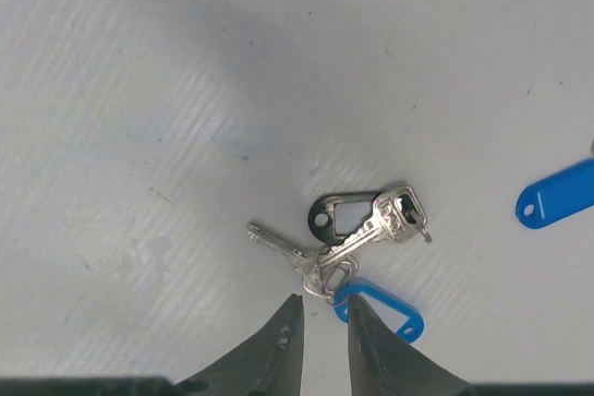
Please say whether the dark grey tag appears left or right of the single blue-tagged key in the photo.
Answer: left
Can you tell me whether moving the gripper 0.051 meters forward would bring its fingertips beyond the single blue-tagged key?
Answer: No
